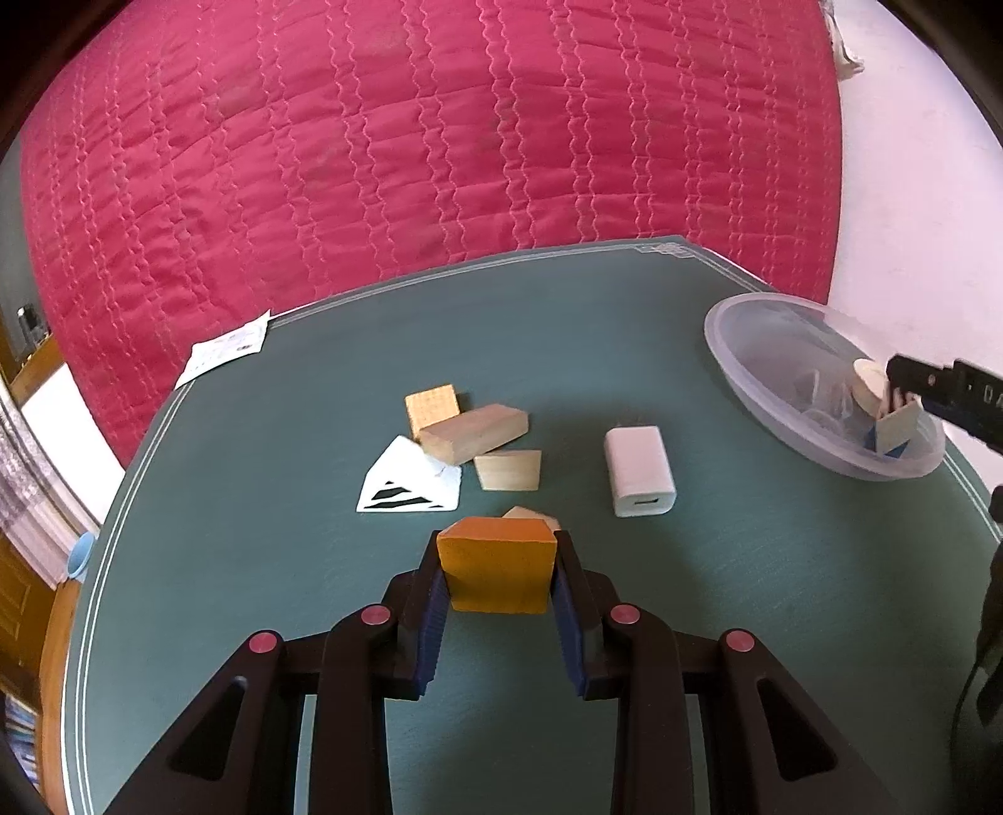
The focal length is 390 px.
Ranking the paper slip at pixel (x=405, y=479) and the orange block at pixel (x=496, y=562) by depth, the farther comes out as the paper slip.
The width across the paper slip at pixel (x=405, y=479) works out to 0.052m.
